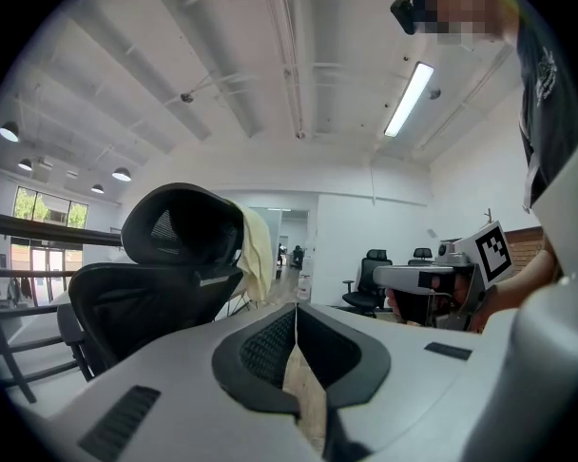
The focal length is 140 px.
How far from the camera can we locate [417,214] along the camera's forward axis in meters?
2.250

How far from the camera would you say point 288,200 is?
356.8 cm

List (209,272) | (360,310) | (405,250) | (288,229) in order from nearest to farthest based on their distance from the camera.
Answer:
(209,272) < (360,310) < (405,250) < (288,229)

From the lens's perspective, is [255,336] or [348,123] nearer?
[255,336]

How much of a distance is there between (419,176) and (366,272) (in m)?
2.441

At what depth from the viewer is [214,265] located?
0.916ft

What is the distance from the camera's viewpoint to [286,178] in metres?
2.767

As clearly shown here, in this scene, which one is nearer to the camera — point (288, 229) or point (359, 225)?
point (359, 225)

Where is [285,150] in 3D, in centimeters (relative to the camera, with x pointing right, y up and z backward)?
(-8.0, 171.7, -283.7)

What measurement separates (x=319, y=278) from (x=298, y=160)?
2.354 metres

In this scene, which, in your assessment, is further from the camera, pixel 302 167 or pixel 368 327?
pixel 302 167

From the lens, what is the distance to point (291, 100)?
1.859 metres

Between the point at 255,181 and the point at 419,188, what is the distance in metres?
3.480

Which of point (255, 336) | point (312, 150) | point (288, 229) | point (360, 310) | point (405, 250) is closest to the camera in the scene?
point (255, 336)

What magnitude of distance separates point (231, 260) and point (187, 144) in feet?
15.629

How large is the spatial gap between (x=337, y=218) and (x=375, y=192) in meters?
0.932

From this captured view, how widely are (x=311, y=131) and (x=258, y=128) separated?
1.235 metres

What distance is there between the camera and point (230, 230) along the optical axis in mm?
278

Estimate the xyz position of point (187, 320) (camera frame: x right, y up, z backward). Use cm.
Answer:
(-33.2, -29.1, -37.0)

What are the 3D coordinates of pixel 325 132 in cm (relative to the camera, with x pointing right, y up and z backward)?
(75.2, 207.2, -262.0)

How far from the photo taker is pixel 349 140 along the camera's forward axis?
8.516 ft

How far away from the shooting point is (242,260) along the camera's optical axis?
0.877ft

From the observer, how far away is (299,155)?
2.763m
